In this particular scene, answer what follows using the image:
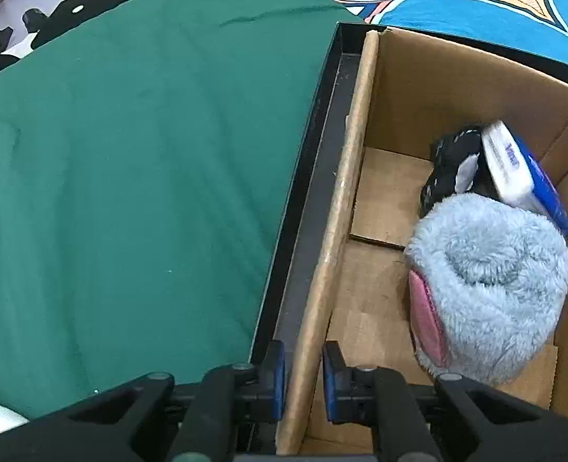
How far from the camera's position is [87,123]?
0.33 metres

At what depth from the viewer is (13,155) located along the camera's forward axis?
13.03 inches

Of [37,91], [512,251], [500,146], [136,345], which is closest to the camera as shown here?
[512,251]

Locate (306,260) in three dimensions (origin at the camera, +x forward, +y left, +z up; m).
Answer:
(0.228, -0.013, -0.017)

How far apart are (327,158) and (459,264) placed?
13.4 centimetres

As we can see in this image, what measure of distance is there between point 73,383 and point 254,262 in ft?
0.49

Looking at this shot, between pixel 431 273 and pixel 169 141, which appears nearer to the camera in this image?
pixel 431 273

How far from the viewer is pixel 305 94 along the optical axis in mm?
305

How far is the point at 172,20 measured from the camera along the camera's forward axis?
391 mm

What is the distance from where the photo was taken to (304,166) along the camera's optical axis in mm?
244

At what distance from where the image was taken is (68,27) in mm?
847

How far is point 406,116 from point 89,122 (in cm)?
28.5

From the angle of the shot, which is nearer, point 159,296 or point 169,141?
point 159,296

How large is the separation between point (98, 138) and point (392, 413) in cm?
33.3

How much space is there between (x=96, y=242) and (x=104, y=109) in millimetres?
147

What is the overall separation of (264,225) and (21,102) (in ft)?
1.19

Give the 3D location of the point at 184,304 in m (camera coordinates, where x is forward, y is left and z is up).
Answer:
(0.234, 0.063, -0.045)

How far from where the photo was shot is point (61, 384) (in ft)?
0.71

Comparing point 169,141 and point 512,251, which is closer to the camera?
point 512,251

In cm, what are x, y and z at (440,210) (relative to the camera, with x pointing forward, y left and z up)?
(16.7, -7.1, 1.0)

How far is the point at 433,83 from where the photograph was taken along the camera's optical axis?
0.615 ft

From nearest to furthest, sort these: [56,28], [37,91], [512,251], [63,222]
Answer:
[512,251] → [63,222] → [37,91] → [56,28]

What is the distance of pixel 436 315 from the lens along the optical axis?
0.15 meters
